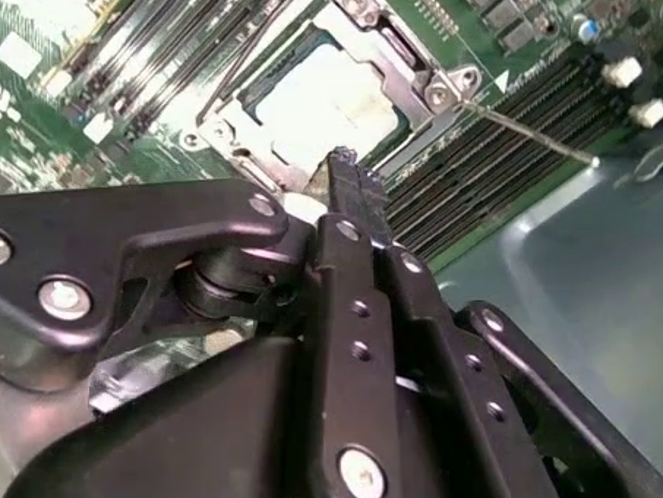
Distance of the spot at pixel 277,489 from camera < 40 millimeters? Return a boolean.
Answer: false
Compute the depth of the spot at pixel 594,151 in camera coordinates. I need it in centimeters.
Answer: 23.6 centimeters
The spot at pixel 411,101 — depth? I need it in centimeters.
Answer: 21.5 centimeters
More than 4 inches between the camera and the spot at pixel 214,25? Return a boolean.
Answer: true
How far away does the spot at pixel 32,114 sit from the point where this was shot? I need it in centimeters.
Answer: 21.8 centimeters
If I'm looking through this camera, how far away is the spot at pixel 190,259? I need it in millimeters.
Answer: 107 millimeters
